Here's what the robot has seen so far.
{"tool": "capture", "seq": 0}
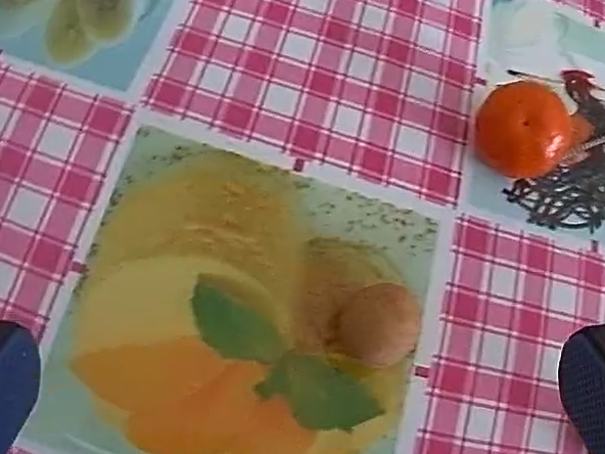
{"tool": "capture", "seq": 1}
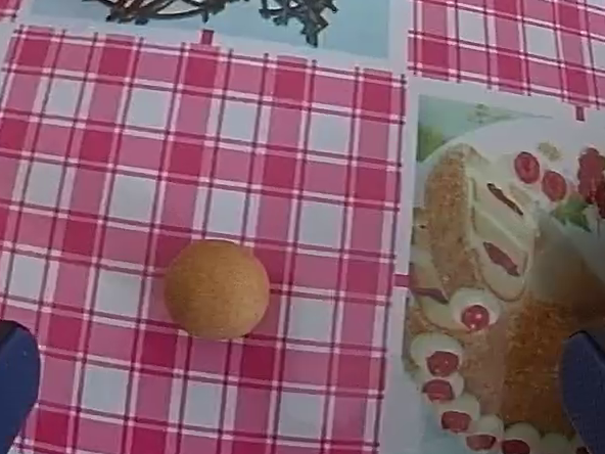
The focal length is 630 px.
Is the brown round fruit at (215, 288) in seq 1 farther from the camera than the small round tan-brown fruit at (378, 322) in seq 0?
No.
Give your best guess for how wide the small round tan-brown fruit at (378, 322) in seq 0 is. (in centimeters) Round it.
3 cm.
